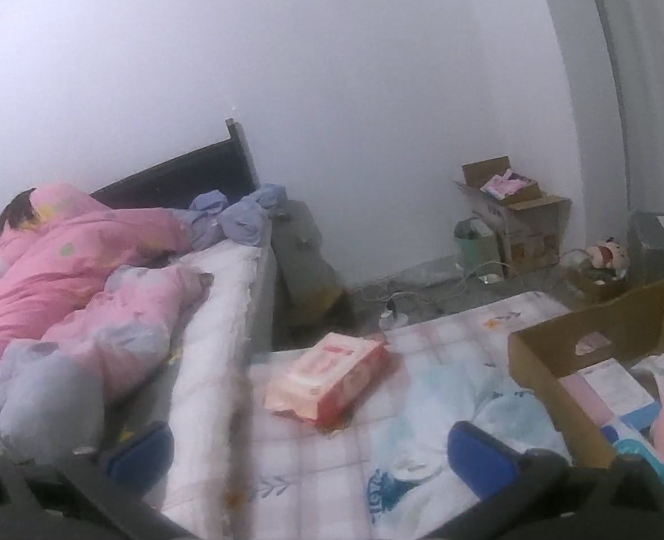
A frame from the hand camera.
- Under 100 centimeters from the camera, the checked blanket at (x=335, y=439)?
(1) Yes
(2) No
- 1
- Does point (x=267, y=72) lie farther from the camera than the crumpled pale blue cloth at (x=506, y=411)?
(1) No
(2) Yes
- 2
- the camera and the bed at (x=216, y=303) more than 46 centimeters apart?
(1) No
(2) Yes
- 2
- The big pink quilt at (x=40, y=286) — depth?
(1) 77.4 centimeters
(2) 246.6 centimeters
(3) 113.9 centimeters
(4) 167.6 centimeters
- 3
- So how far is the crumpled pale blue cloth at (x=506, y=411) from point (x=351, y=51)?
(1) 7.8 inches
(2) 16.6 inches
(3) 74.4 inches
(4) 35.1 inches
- 3
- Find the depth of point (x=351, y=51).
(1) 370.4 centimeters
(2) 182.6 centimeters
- 2
